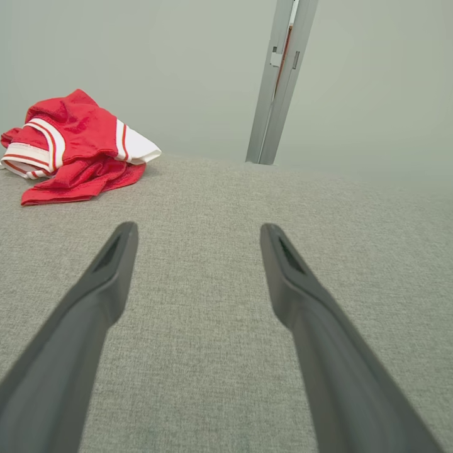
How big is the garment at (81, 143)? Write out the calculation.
Actual span ≈ 15.0 cm
Opposite edges: (9, 170), (128, 127)
Span in the image = √((128 − 9)² + (170 − 127)²) = 127 px
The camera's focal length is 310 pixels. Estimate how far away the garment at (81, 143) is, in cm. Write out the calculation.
Distance from the camera = focal length × actual span / span in the image = 310 × 15.0 / 127 = 36.6 cm
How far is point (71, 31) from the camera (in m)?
0.649
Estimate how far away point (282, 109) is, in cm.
70.5
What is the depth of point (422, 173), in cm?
76.2
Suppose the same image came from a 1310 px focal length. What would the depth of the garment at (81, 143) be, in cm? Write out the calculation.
Distance from the camera = focal length × actual span / span in the image = 1310 × 15.0 / 127 = 154.7 cm
